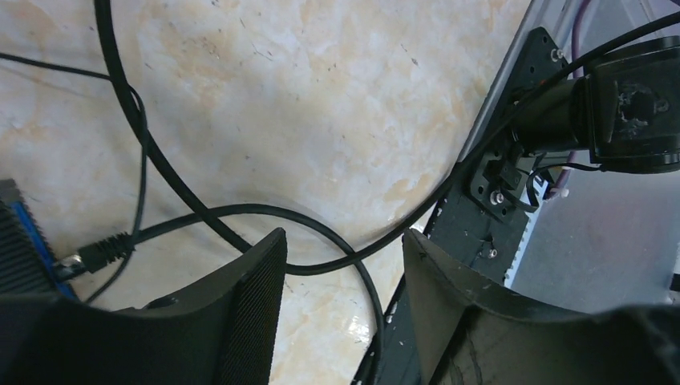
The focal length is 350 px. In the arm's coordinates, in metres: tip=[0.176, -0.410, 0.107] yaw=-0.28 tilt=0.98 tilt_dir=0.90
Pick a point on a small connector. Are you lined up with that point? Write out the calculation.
Small connector: at (111, 249)
Spot straight below the gripper: (277, 222)
Offset right in the picture ≈ -0.091 m
Offset up in the picture ≈ -0.009 m
Picture right, in the arm's axes = (cos(yaw), sin(yaw)) = (cos(-0.28), sin(-0.28)) = (0.961, -0.276)
Picture up, in the arm's axes = (-sin(yaw), cos(yaw)) = (0.276, 0.961)
Move = offset right × picture right + offset up × picture up = -0.091 × (0.961, -0.276) + (-0.009) × (0.276, 0.961) = (-0.090, 0.016) m
Target = tip + move = (0.176, -0.410) + (-0.090, 0.016) = (0.086, -0.394) m
Distance to move = √((-0.090)² + 0.016²) = 0.091 m
Lined up (within 0.02 m)? 0.091 ≥ 0.02, so no
